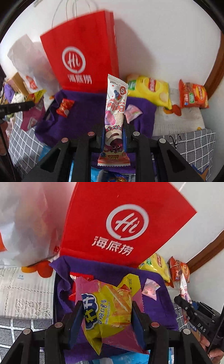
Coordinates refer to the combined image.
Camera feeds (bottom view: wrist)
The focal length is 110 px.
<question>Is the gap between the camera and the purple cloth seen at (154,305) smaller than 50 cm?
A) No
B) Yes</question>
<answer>B) Yes</answer>
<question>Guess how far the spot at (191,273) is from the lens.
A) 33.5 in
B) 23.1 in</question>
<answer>B) 23.1 in</answer>
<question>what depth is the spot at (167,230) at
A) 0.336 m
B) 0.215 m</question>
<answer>B) 0.215 m</answer>
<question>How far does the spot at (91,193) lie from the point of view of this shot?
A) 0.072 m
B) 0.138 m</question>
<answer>B) 0.138 m</answer>
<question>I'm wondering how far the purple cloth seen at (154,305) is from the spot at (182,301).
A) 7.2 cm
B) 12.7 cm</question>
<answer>B) 12.7 cm</answer>
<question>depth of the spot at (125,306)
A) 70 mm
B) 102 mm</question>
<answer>B) 102 mm</answer>
